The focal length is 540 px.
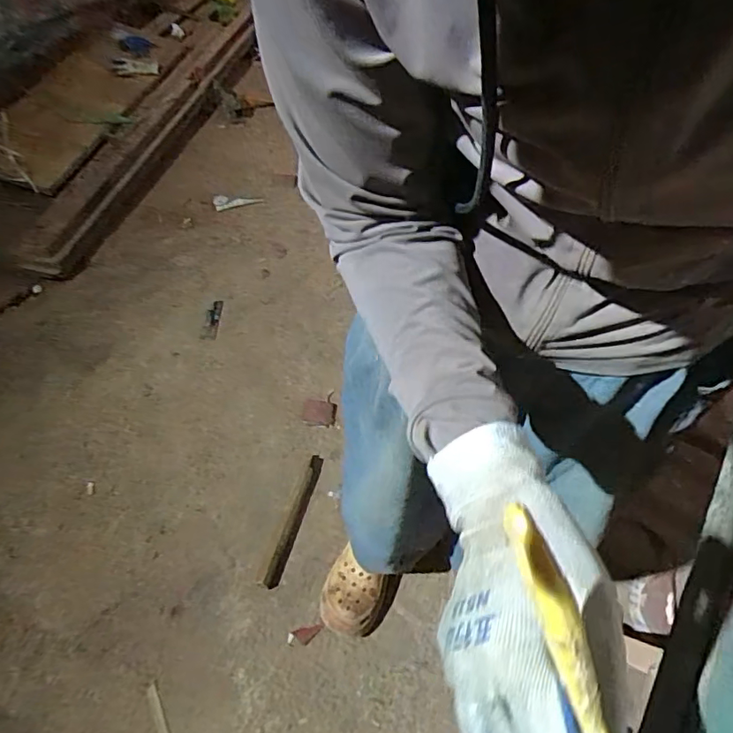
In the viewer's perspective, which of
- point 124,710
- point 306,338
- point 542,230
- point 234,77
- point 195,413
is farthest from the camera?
point 234,77

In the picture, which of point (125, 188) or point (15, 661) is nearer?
point (15, 661)

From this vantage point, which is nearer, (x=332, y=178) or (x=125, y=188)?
(x=332, y=178)

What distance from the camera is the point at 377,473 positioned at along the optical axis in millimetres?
676

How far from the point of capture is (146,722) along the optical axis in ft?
3.16

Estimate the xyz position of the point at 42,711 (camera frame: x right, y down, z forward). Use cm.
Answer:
(-57.5, 61.2, 96.7)

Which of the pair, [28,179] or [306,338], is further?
[28,179]

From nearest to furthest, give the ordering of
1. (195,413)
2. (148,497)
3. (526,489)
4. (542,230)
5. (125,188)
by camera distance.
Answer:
(526,489) < (542,230) < (148,497) < (195,413) < (125,188)

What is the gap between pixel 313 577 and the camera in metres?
1.13

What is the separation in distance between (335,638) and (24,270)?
5.140 ft

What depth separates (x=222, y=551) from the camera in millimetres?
1158

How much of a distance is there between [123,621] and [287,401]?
0.60 meters

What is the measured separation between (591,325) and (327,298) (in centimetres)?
136.5

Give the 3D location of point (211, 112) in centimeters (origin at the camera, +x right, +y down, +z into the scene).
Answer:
(-69.0, -113.0, 242.4)

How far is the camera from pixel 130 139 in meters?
2.26

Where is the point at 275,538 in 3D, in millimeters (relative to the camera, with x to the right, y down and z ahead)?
(-192, 364, 1154)

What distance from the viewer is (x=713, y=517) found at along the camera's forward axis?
0.34 m

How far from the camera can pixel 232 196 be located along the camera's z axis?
209.9cm

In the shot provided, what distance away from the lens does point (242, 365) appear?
1.50 metres

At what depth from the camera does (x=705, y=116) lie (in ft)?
0.51

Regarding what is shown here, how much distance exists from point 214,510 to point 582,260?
112.2 cm

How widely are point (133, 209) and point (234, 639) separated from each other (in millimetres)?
1645

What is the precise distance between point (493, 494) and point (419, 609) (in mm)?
938
